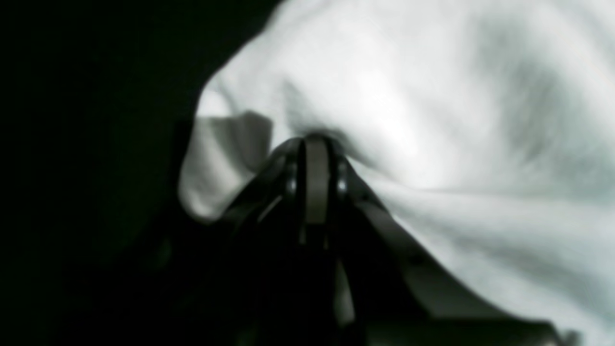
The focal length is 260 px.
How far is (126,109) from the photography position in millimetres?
139

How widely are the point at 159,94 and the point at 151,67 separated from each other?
0.015 meters

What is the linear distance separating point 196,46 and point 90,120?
2.73 inches

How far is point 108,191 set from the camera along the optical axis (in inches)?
5.50

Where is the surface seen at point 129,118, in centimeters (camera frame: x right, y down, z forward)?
(-9.9, -3.1, 14.0)

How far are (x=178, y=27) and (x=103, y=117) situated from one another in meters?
0.063

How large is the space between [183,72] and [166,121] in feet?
0.092

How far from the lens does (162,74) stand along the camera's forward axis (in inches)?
5.52

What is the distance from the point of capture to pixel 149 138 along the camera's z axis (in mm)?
141

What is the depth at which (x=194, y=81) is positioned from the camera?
14.2 centimetres

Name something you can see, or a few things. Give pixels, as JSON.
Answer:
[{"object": "t-shirt", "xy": [433, 120]}]

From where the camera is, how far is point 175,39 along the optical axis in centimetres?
14.0

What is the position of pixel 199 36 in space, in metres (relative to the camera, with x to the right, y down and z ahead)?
(-0.062, -0.076, 0.141)

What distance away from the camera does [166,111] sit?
142 millimetres

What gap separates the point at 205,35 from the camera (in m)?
0.141
